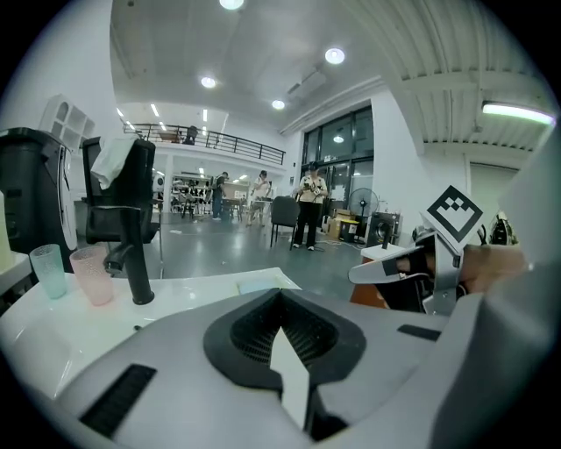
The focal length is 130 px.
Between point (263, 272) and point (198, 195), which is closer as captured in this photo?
point (263, 272)

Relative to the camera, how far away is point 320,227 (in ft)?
14.473

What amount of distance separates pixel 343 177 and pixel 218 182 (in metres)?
4.106

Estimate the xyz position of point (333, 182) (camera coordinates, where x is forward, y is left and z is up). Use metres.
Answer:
(4.362, -1.948, 1.452)

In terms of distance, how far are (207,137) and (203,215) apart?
10.637ft

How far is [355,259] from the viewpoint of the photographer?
1.899 meters

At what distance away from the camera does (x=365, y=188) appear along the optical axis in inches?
129.00

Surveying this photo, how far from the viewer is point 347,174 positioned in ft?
12.666

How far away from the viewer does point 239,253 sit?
1663 millimetres

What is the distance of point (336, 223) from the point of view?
10.759ft

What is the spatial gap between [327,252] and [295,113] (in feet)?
20.056

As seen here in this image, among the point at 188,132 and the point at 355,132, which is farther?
the point at 188,132

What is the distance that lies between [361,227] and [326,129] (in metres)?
4.110

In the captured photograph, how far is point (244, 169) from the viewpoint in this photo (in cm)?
551.1

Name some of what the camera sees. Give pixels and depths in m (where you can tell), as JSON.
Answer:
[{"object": "balcony rail", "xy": [211, 140], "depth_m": 4.557}, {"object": "black tap", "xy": [135, 262]}, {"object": "pink cup", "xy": [92, 274]}, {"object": "blue-green cup", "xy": [49, 269]}, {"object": "ceiling", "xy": [263, 60]}]

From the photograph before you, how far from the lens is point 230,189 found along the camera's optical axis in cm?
539.2

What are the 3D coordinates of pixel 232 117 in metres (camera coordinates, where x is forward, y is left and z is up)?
(4.741, 2.033, 4.699)

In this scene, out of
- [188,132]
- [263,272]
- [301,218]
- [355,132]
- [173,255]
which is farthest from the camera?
[188,132]
